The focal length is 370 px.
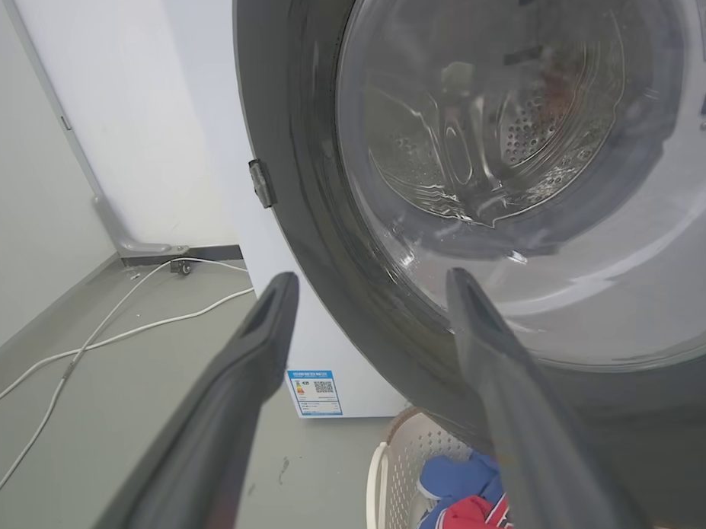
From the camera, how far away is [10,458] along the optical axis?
70.6cm

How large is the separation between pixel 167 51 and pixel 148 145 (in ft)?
0.854

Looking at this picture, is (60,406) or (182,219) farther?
(182,219)

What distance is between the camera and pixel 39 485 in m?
0.652

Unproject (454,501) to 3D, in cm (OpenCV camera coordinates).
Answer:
(11.6, 27.3, 42.0)

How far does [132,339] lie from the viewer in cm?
95.0

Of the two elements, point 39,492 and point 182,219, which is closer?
point 39,492

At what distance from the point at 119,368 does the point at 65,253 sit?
0.389 meters

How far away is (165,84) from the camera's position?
37.00 inches

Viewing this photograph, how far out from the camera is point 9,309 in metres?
0.888

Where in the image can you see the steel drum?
(515, 136)

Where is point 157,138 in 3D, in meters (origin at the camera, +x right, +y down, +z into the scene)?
(-0.516, -0.335, 1.018)

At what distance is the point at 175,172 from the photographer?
1066 mm

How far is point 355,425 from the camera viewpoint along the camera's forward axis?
2.089 ft

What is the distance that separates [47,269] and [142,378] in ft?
1.373

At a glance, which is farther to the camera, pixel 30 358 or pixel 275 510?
pixel 30 358

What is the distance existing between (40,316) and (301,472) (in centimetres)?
79.9

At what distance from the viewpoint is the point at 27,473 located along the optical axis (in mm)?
674
